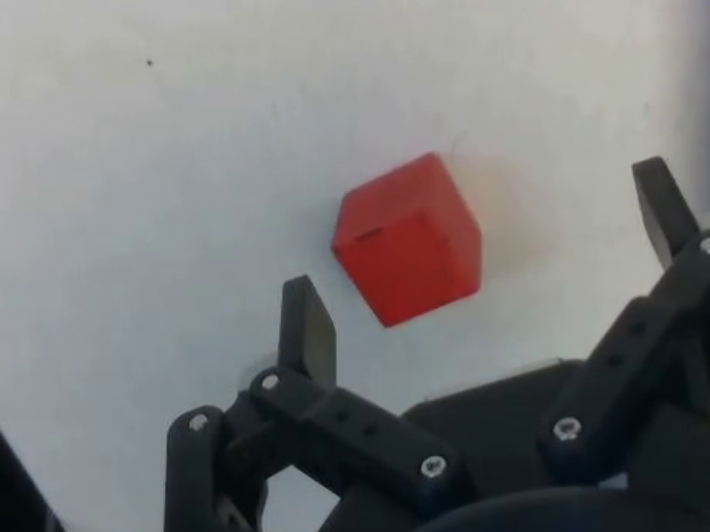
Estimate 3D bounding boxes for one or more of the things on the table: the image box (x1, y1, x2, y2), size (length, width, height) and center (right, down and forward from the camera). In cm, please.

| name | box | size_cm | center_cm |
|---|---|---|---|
| red cube | [332, 154, 482, 327] | [5.0, 5.0, 5.1] | [2.6, -1.5, 42.7] |

